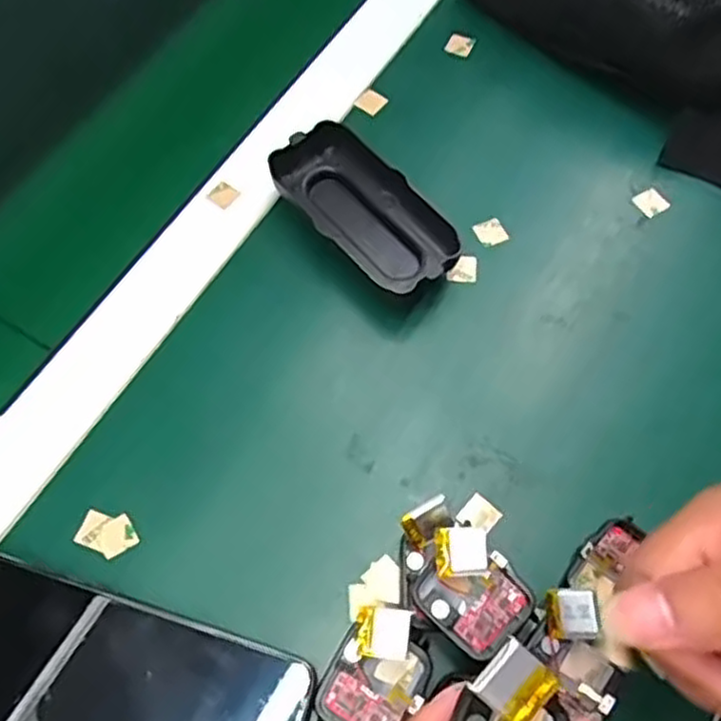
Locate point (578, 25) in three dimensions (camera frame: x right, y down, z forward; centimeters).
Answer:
(12.7, -19.5, 41.7)

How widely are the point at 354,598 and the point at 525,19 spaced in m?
0.356

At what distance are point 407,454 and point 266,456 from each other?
67mm

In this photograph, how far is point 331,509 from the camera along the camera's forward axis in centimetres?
33.0

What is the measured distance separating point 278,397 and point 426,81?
22.4cm

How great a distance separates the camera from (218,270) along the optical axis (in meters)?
0.383

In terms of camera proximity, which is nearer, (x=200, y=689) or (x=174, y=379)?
(x=200, y=689)

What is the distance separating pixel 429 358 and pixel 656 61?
8.35 inches

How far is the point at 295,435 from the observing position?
0.347m

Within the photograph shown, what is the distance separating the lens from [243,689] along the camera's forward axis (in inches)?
11.27

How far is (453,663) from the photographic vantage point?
0.297m

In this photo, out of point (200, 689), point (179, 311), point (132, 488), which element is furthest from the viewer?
point (179, 311)

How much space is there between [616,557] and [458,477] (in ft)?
0.248

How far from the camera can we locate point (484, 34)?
449mm

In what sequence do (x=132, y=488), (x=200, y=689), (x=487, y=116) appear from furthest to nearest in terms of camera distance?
(x=487, y=116)
(x=132, y=488)
(x=200, y=689)

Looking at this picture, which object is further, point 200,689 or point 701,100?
point 701,100

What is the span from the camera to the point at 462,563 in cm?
29.3

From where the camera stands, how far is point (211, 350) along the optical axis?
1.204ft

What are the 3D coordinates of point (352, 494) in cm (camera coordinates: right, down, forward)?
(-0.4, 6.2, 33.1)

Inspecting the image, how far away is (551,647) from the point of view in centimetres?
29.2

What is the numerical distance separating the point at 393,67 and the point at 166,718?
0.372m

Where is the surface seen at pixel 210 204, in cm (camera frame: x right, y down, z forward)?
(-8.4, -8.7, 40.0)

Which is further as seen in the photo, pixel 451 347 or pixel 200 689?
pixel 451 347
